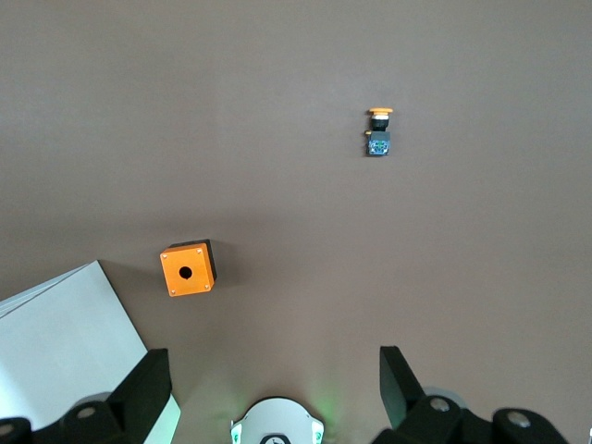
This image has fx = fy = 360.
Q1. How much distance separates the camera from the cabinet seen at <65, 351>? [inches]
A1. 19.2

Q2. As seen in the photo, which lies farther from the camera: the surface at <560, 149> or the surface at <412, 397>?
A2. surface at <560, 149>

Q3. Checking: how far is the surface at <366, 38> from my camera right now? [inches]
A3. 23.4

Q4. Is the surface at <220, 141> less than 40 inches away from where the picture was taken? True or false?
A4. true

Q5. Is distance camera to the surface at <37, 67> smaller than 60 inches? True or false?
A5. true

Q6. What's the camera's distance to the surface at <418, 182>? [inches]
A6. 25.4

